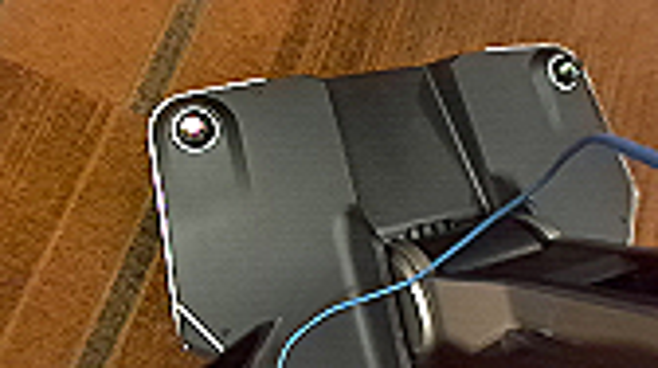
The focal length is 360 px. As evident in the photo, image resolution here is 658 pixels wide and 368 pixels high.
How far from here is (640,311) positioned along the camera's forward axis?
186mm

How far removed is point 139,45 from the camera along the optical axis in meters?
0.684

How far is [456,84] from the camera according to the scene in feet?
1.650

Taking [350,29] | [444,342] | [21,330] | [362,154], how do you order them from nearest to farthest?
[444,342] < [362,154] < [21,330] < [350,29]

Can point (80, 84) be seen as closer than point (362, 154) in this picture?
No

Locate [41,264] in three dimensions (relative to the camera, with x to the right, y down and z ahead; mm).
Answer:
(-492, 137, 607)

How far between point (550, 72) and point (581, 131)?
99 millimetres

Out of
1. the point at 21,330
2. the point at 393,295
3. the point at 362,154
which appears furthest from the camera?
the point at 21,330

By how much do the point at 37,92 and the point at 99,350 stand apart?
0.476 m

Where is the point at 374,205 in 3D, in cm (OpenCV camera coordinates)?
(6.2, 2.9, 48.0)

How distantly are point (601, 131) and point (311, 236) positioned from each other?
46.5 centimetres

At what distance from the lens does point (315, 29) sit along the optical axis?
0.749 meters

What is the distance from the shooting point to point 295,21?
735 mm

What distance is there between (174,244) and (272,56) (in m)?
0.479

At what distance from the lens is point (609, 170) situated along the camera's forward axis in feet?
1.719

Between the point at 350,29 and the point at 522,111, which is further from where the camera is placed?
the point at 350,29

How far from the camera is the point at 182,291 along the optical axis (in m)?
0.392

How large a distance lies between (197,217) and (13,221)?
442 millimetres

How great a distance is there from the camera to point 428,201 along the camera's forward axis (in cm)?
48.5

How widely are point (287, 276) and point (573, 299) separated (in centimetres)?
28.4

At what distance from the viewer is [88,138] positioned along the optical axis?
64.4 centimetres

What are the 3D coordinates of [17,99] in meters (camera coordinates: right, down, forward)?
(-0.555, -0.151, 0.633)

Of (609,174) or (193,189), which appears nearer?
(193,189)
